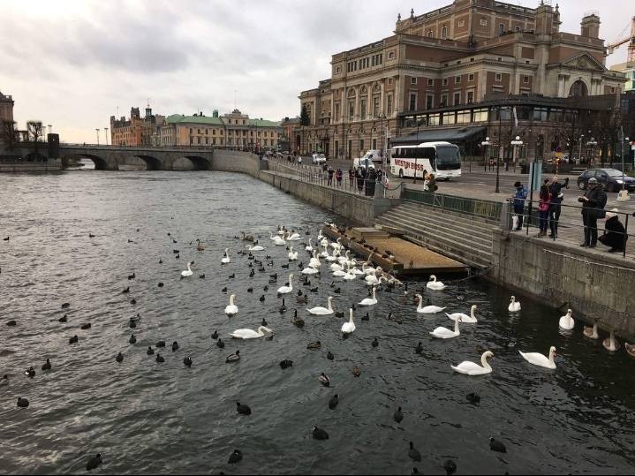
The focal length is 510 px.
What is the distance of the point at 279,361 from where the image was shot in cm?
1364

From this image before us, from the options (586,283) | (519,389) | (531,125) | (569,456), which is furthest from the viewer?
(531,125)

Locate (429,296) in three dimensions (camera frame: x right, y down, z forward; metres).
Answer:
(4.17, 2.17, 19.00)

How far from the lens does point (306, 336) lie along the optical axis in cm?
1536

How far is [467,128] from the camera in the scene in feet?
248

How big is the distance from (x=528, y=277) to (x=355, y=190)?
2317 centimetres

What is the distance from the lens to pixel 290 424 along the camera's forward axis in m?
10.7

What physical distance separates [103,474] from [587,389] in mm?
10683

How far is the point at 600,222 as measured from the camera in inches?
861

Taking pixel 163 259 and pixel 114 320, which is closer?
pixel 114 320

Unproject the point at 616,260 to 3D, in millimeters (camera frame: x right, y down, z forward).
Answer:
(8373, 618, 14282)

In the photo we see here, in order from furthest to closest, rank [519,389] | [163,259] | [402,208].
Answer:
[402,208], [163,259], [519,389]

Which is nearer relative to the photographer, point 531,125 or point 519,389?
point 519,389

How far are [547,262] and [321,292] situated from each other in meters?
8.11

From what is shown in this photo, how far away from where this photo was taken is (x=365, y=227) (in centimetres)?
3384

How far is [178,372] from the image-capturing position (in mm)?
12980

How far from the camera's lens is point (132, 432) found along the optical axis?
10.4 m

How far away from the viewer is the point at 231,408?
11.3 meters

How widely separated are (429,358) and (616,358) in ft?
15.8

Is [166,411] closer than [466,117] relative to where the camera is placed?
Yes

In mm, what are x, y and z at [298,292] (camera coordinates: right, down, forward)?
(-692, 2045, 19079)

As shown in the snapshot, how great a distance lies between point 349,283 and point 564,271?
810 cm

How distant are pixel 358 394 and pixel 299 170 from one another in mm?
58113
